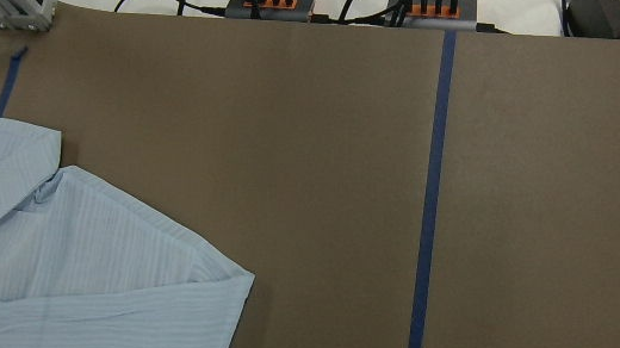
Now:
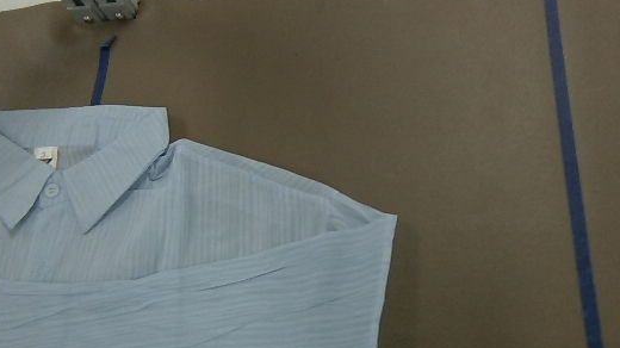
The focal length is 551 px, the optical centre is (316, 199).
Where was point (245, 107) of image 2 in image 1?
[136, 141]
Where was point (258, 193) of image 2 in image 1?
[132, 232]
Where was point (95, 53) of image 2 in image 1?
[5, 61]
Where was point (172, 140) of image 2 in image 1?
[62, 165]
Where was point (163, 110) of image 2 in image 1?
[58, 133]
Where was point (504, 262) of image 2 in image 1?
[344, 336]
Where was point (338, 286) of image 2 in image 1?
[187, 337]
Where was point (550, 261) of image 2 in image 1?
[385, 342]
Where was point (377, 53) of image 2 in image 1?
[271, 104]
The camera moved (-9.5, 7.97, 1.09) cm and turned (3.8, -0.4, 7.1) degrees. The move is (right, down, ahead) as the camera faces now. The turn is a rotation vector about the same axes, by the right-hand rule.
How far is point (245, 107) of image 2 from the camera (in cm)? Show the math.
Match in image 1: (136, 141)
Lens distortion: small
Corrected for the turn = (136, 141) rotated by (-3.8, 0.4, -7.1) degrees = (137, 200)
Disparity in x = 137 - 245 = -108 px
Pixels from centre = 137 - 316 = -179 px
Depth = (focal length * move right - pixels from centre * move ahead) / disparity = (551 * (-9.5) - (-179) * 1.09) / (-108) = (-5234.5 - (-195.11)) / (-108) = -5039.39 / (-108) = 46.7 cm
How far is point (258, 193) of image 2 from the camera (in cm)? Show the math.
Match in image 1: (132, 232)
Lens distortion: small
Corrected for the turn = (132, 232) rotated by (-3.8, 0.4, -7.1) degrees = (143, 291)
Disparity in x = 143 - 258 = -115 px
Pixels from centre = 143 - 316 = -173 px
Depth = (focal length * move right - pixels from centre * move ahead) / disparity = (551 * (-9.5) - (-173) * 1.09) / (-115) = (-5234.5 - (-188.57)) / (-115) = -5045.93 / (-115) = 43.9 cm
